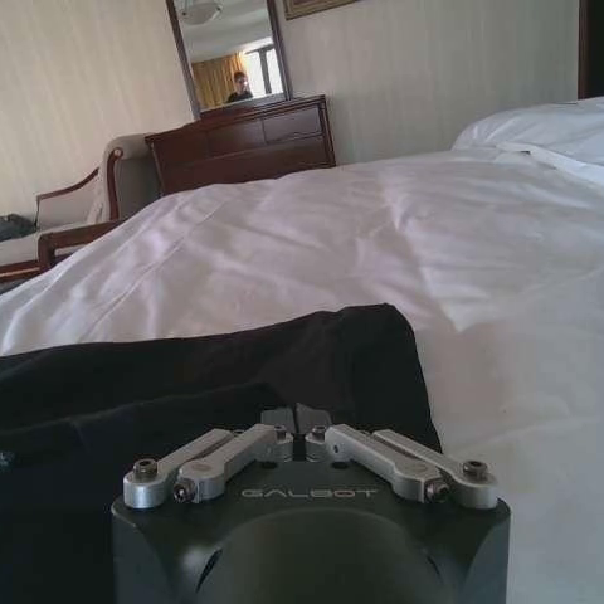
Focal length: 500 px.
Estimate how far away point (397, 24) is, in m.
3.144
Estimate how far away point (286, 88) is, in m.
3.316
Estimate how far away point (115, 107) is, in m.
3.594
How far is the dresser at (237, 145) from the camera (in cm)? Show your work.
True span ≈ 112.4 cm
Edge pixels: (156, 159), (328, 131)
Apparent span = √((328 − 156)² + (159 − 131)²) = 174 px
Depth = focal length × true span ÷ apparent span = 500 × 112.4 ÷ 174 = 323.0 cm
